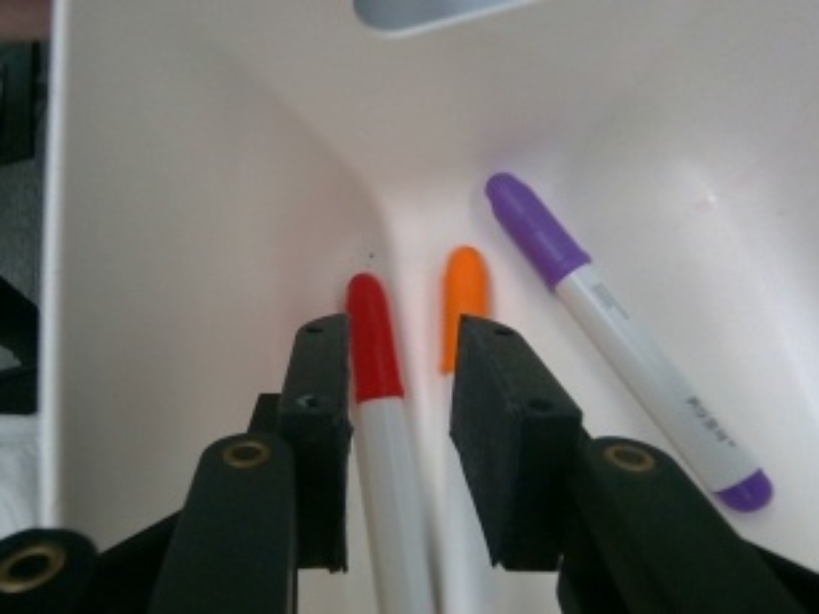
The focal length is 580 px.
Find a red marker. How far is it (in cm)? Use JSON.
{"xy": [376, 360], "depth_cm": 19.7}
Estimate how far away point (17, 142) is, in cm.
114.7
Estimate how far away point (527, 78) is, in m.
0.175
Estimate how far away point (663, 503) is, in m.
0.060
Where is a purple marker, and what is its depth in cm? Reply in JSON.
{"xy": [620, 352], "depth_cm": 18.7}
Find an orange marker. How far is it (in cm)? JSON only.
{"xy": [464, 285], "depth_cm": 20.4}
